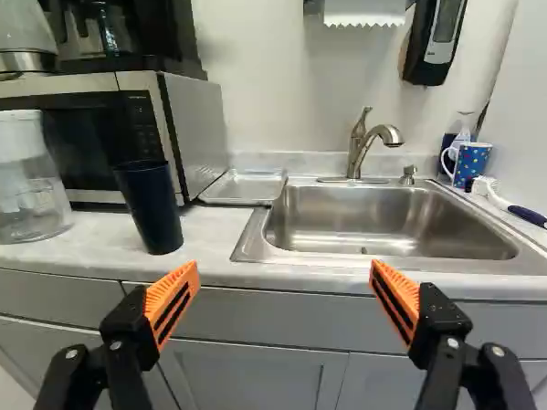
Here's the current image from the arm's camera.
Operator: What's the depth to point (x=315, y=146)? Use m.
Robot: 0.885 metres from the camera.
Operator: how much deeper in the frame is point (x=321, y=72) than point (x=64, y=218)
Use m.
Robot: Depth difference is 0.269 metres.
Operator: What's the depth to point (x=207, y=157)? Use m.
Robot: 0.693 metres, roughly.
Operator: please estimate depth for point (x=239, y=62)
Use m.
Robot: Approximately 0.801 metres.
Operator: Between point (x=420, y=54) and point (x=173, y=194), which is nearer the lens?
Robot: That's point (x=173, y=194).
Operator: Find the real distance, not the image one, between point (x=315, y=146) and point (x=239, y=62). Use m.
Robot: It comes to 0.401 metres.
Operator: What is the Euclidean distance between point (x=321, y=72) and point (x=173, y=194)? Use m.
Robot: Roughly 0.677 metres.
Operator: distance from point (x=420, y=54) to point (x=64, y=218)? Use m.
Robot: My estimate is 1.056 metres.
